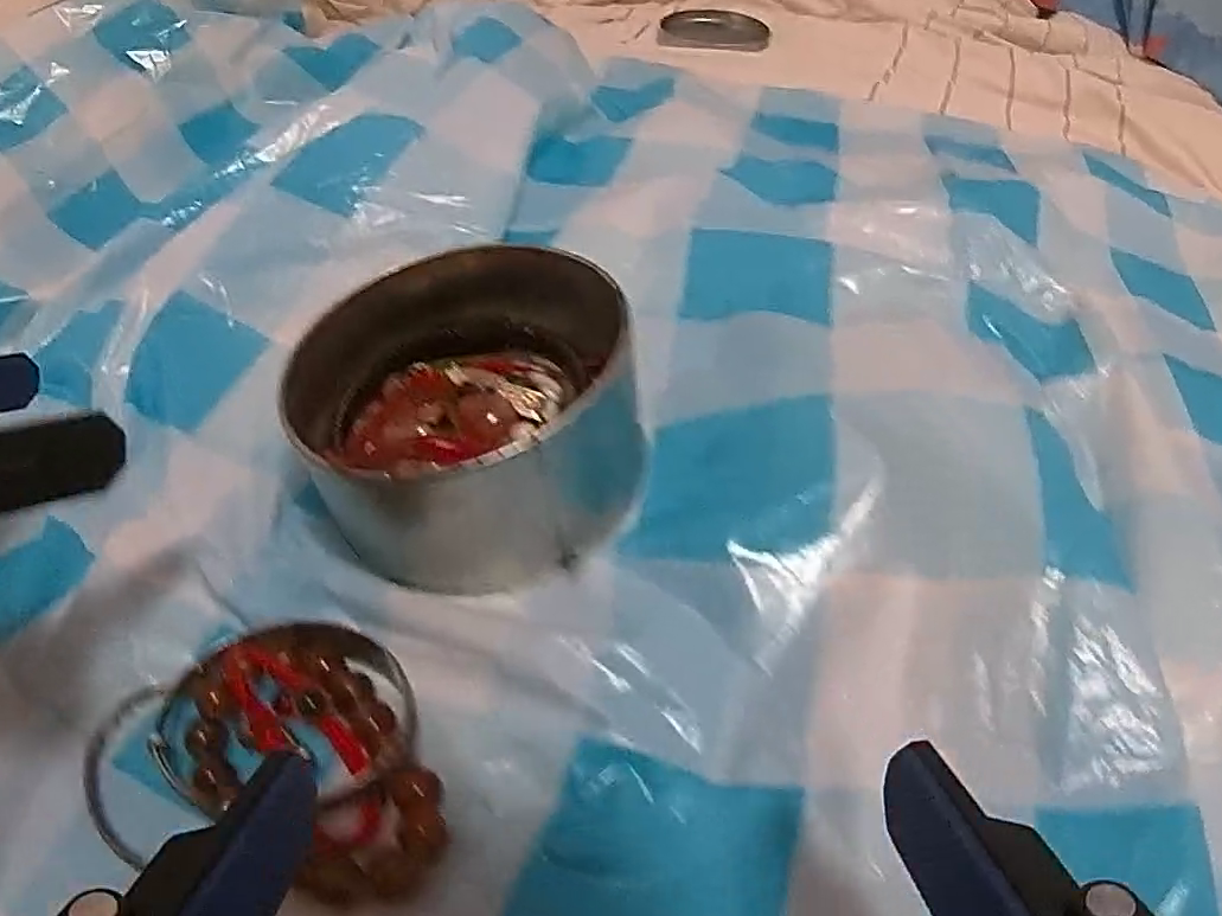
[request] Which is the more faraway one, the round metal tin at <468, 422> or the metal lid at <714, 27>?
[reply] metal lid
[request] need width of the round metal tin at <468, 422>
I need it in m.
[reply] 0.084
